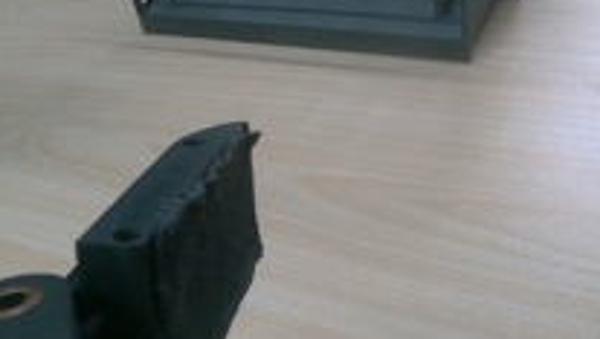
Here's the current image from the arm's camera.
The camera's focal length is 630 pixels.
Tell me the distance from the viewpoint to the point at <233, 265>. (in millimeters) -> 91 mm or so.
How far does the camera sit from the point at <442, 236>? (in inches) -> Its depth is about 8.5 in.
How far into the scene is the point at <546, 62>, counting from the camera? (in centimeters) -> 29.5 cm from the camera.
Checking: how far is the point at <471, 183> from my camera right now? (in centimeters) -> Depth: 23.4 cm.
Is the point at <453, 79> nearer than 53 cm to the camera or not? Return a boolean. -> true
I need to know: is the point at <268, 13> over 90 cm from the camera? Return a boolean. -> false
